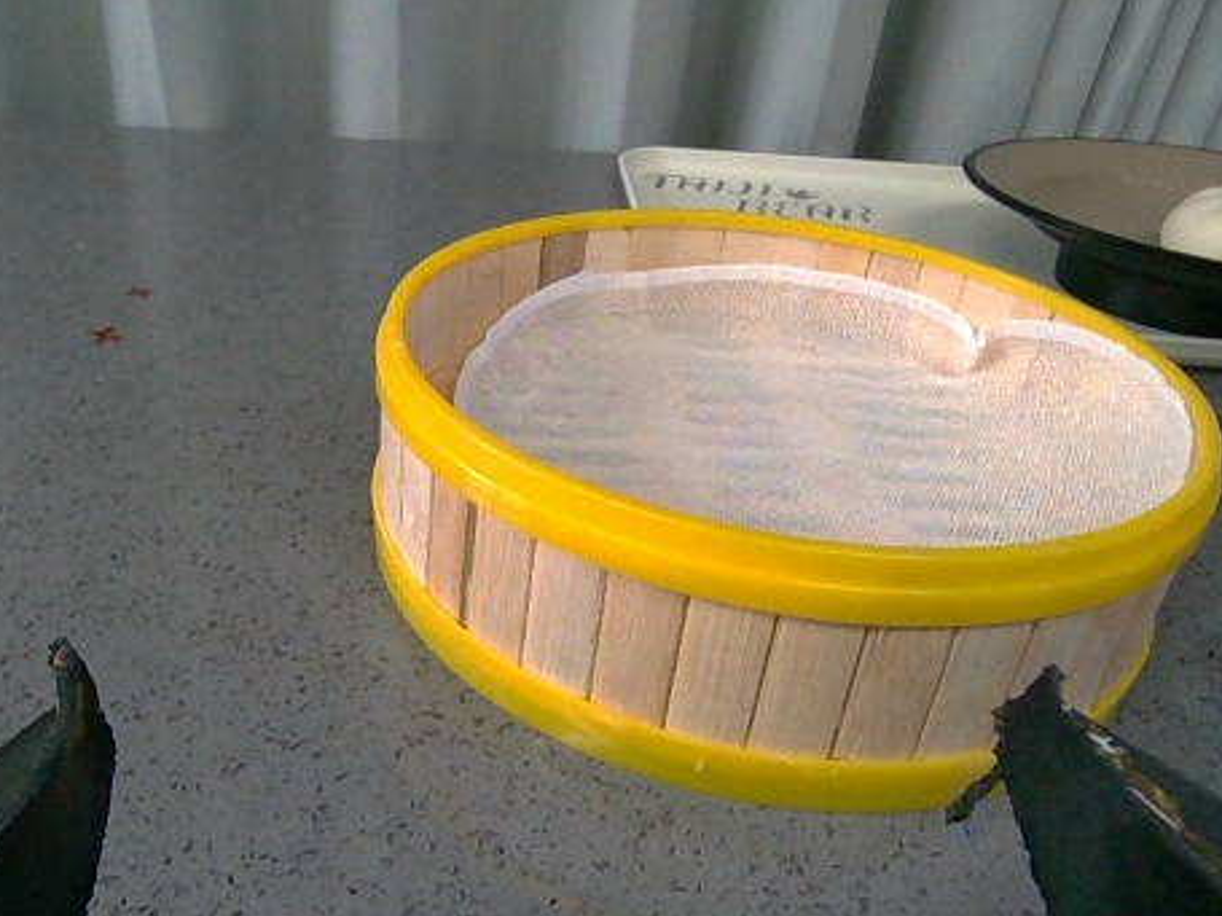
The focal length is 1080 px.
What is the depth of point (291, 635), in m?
0.28
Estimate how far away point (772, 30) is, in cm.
68.6
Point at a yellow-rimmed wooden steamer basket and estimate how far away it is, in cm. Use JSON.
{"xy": [713, 656], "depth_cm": 21.8}
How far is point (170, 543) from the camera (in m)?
0.31
